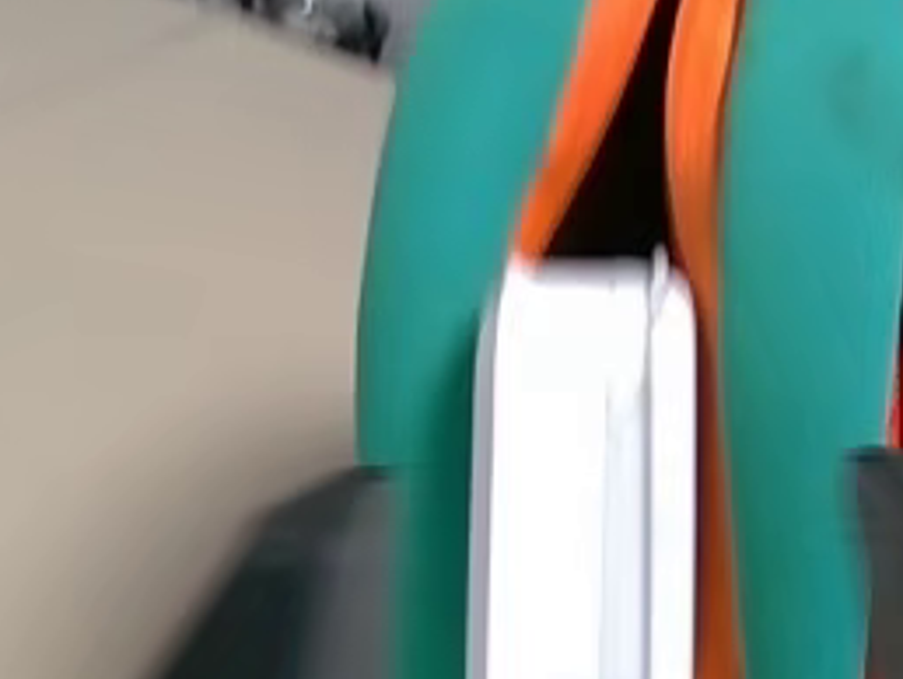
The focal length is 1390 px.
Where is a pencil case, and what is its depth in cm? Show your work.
Pixel: (806, 379)
Endpoints: (360, 365), (891, 398)
Size in the image = √((891 - 360)² + (398 - 365)²) = 532 px
True size ≈ 7.5 cm
Distance from the camera = focal length · true size / size in the image = 1390 · 7.5 / 532 = 19.6 cm
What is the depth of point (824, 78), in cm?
19.3
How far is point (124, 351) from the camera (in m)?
0.51
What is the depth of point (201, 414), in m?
0.49
